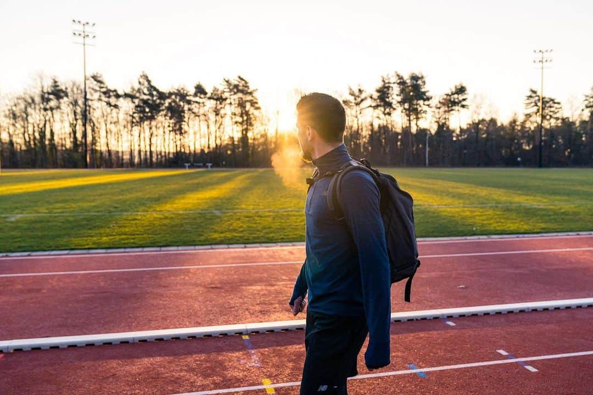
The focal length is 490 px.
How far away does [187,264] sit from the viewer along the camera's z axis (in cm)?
990

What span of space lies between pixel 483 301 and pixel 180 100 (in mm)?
71377

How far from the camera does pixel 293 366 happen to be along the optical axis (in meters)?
4.97

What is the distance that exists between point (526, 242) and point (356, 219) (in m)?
11.5

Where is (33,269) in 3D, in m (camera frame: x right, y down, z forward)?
(-5.03, 1.38, 9.38)

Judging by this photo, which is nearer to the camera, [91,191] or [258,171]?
[91,191]

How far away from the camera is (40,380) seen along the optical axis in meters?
4.64

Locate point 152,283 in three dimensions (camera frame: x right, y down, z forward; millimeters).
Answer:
(-2439, 1460, 8328)

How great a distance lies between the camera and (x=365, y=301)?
241 centimetres

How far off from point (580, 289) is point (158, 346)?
6643 mm

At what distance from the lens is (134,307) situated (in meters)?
6.94

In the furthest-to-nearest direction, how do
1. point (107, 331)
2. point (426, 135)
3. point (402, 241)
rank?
point (426, 135) → point (107, 331) → point (402, 241)

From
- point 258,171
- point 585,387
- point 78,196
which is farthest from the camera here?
point 258,171

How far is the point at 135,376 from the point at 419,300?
167 inches

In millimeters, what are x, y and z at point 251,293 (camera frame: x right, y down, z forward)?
(-710, 1510, 7680)

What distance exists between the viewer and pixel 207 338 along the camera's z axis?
575 cm

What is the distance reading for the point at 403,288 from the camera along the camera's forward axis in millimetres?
8164

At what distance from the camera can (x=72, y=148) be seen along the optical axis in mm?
69188

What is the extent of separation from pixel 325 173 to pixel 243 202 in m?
18.4

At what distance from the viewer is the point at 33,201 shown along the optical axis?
67.3 feet

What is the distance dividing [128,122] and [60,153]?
34.4 feet

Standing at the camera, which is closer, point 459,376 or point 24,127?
point 459,376

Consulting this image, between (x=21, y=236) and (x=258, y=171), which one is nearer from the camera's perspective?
(x=21, y=236)
